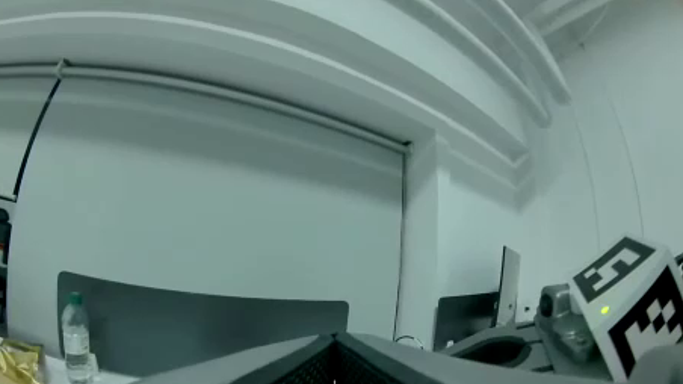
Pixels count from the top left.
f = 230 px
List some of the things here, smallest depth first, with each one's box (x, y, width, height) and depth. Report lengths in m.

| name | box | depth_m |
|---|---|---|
| gray desk divider | [57, 272, 292, 104] | 0.585 |
| white roller blind | [8, 77, 394, 274] | 0.665 |
| black computer monitor | [434, 292, 65, 59] | 0.919 |

